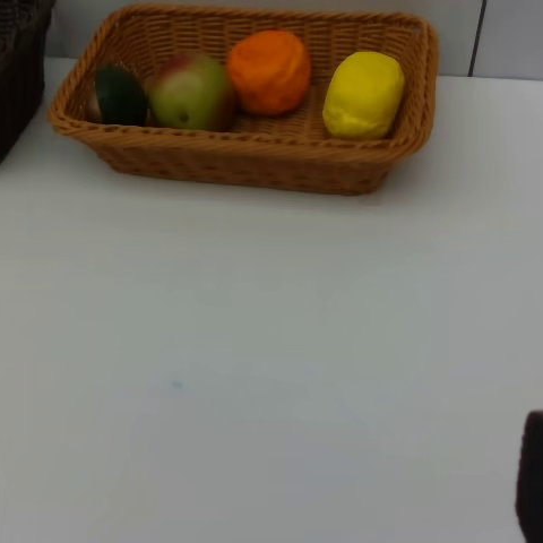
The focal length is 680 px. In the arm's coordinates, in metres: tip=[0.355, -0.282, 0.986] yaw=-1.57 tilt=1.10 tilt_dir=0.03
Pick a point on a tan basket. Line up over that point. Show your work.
Tan basket: at (244, 158)
Where the gripper would land: below the image
Offset right in the image ≈ -0.006 m
Offset up in the image ≈ 0.352 m
Image right, in the arm's axes = (cos(yaw), sin(yaw)) = (cos(-1.57), sin(-1.57)) = (0.001, -1.000)
Image up, in the arm's axes = (-sin(yaw), cos(yaw)) = (1.000, 0.001)
Move = offset right × image right + offset up × image up = -0.006 × (0.001, -1.000) + 0.352 × (1.000, 0.001) = (0.352, 0.006) m
New position = tip + move = (0.355, -0.282) + (0.352, 0.006) = (0.707, -0.276) m
Length of the move = √(0.352² + 0.006²) = 0.352 m
Lined up already (within 0.02 m)? 0.352 ≥ 0.02, so no
